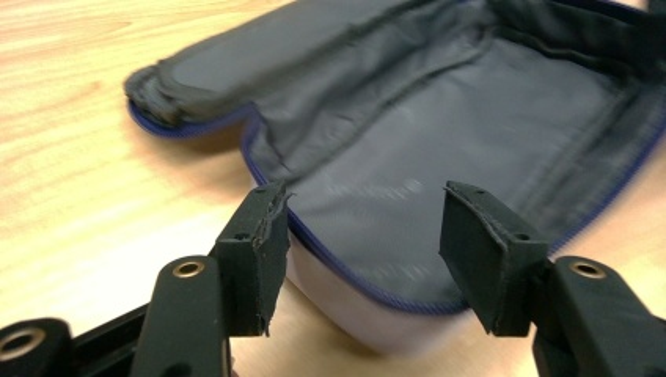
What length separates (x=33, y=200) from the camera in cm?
15.6

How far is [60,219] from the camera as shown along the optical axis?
151mm

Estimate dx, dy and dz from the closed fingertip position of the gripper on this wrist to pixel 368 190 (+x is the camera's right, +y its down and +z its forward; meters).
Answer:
(0.007, -0.005, 0.050)

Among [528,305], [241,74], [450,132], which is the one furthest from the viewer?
[450,132]

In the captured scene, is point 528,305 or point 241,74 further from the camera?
point 241,74

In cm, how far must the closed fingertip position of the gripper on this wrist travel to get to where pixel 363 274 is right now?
2.9

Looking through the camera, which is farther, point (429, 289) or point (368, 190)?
point (368, 190)

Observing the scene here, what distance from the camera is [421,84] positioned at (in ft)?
0.673

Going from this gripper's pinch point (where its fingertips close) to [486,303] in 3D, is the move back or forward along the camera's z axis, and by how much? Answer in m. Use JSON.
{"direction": "back", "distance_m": 0.035}

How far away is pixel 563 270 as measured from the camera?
0.065m

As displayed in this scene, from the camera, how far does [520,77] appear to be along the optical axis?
0.211 m

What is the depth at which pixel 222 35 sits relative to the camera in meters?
0.181

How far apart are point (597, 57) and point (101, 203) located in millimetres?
287

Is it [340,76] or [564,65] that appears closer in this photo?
[340,76]

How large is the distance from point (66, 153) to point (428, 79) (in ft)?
0.668

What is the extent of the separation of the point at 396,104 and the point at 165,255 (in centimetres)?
14.2

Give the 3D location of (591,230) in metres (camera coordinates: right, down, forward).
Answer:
(0.123, 0.020, 0.160)

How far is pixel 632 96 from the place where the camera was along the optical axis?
0.622 feet

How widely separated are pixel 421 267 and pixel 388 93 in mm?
108

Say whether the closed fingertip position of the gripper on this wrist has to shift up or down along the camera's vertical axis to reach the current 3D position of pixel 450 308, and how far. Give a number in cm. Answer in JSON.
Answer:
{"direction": "down", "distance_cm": 2.8}

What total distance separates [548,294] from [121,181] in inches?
6.94

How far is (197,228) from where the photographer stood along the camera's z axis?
0.152 metres

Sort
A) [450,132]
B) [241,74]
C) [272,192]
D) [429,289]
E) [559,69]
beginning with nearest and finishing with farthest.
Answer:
1. [272,192]
2. [429,289]
3. [241,74]
4. [450,132]
5. [559,69]

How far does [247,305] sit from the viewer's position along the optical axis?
0.073m

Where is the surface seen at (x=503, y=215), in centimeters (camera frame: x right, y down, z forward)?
(4.0, 0.7, 7.9)

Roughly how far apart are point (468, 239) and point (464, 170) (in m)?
0.096

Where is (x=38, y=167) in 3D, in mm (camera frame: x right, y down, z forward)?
(-145, -10, 167)
